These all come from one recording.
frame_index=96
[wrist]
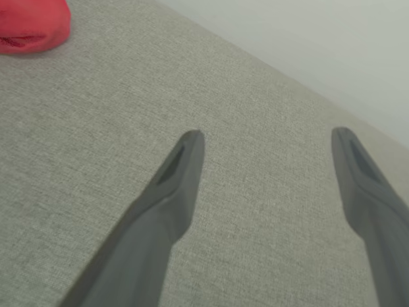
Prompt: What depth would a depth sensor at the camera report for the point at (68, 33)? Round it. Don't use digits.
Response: Thirty centimetres.

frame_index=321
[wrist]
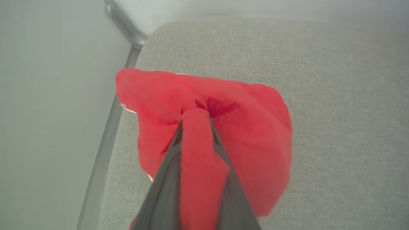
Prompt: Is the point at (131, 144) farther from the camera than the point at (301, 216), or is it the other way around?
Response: The point at (131, 144).

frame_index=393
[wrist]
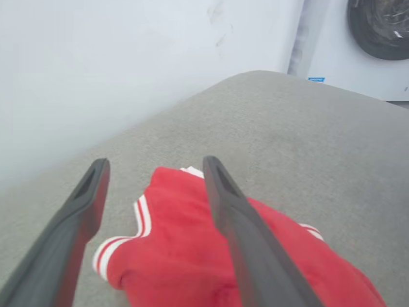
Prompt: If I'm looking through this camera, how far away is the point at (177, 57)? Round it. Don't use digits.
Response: Sixty-five centimetres.

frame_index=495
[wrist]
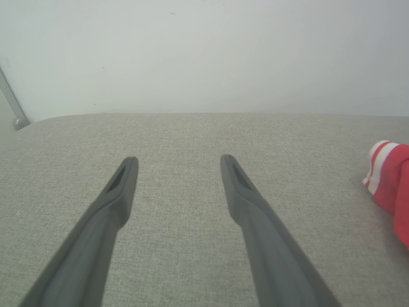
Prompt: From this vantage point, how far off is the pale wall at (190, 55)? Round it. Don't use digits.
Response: Fifty-two centimetres.

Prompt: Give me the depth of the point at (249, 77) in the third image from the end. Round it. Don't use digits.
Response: Twenty-four centimetres.

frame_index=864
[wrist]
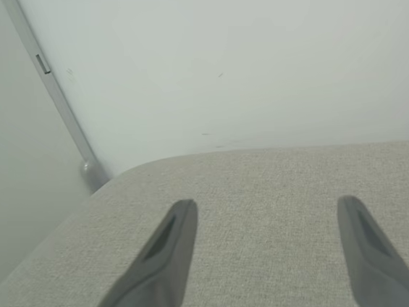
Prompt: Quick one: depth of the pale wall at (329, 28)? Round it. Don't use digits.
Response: Fifty-two centimetres.

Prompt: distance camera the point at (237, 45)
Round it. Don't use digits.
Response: Sixty centimetres.

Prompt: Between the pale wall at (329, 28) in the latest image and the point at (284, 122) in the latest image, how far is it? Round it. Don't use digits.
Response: Eighteen centimetres.

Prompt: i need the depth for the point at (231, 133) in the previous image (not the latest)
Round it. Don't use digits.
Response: Thirty-three centimetres.

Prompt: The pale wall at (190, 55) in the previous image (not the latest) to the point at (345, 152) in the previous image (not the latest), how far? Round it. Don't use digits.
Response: Forty-one centimetres.

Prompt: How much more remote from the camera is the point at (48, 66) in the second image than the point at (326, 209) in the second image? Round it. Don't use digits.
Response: Sixteen centimetres.

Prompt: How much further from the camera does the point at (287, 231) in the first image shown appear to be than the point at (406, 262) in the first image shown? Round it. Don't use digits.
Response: Twenty centimetres.

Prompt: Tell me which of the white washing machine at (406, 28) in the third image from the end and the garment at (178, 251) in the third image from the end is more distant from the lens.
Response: The white washing machine.

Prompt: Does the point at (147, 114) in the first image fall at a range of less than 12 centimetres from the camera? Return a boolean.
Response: False

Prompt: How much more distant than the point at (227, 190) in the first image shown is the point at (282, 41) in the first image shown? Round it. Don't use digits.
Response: Thirty-five centimetres.

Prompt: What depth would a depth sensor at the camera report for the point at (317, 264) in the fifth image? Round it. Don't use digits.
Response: Twenty-four centimetres.

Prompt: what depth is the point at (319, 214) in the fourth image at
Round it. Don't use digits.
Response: Twenty centimetres.

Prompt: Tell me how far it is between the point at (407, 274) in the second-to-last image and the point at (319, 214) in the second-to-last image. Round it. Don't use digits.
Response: Seven centimetres.

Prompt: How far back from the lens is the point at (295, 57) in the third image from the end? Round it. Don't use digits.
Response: One hundred nineteen centimetres.

